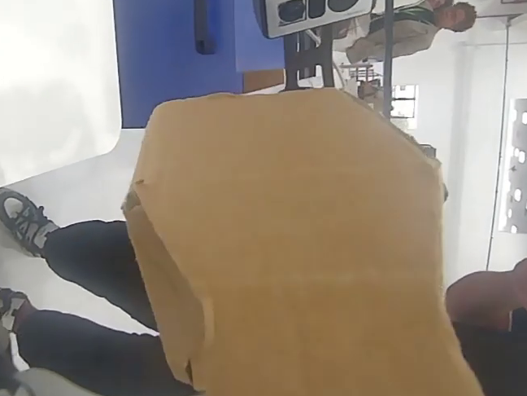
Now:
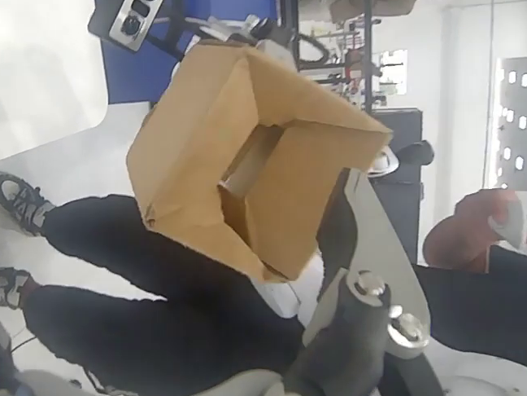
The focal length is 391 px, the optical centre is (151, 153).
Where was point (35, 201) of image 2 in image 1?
[37, 221]
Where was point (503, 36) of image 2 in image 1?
[516, 76]
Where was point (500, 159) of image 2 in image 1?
[510, 200]
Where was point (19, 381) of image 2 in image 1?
on the gripper
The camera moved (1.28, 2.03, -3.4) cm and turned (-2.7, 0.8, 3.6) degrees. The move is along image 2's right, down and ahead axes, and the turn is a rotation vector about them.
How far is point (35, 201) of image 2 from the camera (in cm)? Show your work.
Same point in image 1: (37, 221)
Lens distortion: small
Corrected for the turn = (37, 221) rotated by (2.7, -0.8, -3.6) degrees = (36, 210)
Shift in y = 210 - 201 = 9 px, too small to triangulate
Depth by eye ≈ 131.6 cm
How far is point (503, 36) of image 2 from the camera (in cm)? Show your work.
Same point in image 1: (516, 76)
Lens distortion: too large to triangulate
Depth by eye ≈ 524.5 cm
